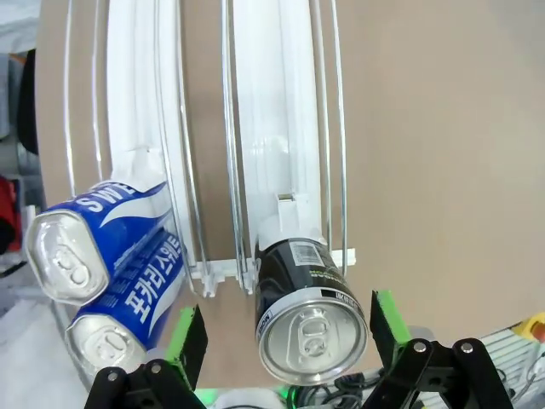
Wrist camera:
Is the camera closer to pixel [163, 122] than to pixel [440, 239]?
yes

Along the viewing direction, how far away is pixel [521, 304]?
It's about 32.8cm away.

Depth ordering question: the dispenser at [282, 136] in front of the black can at [308, 328] relative to the camera?
no

Which of pixel [443, 83] and pixel [22, 254] is at the front, depth-wise?
Closer: pixel [443, 83]

